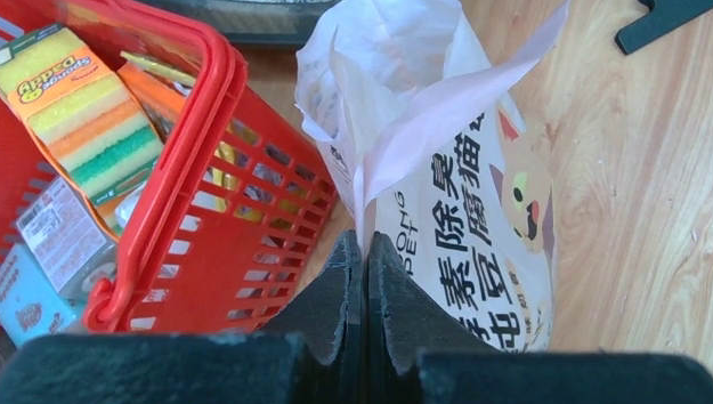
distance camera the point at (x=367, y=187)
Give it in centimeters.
~14.8 centimeters
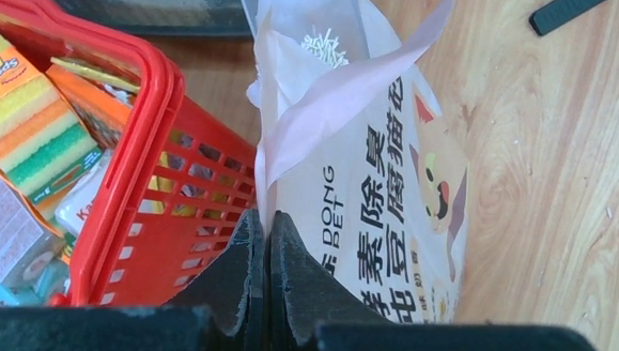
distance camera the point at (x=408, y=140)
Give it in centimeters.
~27.0 centimeters
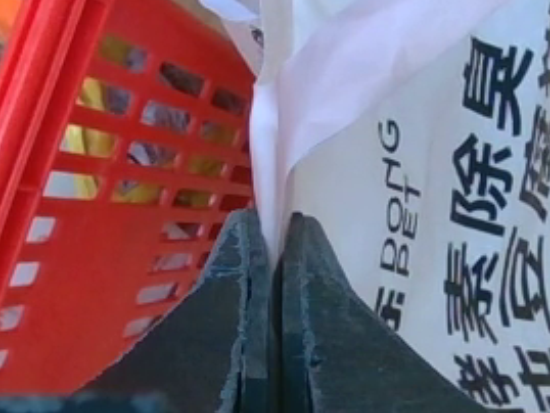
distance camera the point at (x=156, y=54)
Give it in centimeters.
~30.0 centimeters
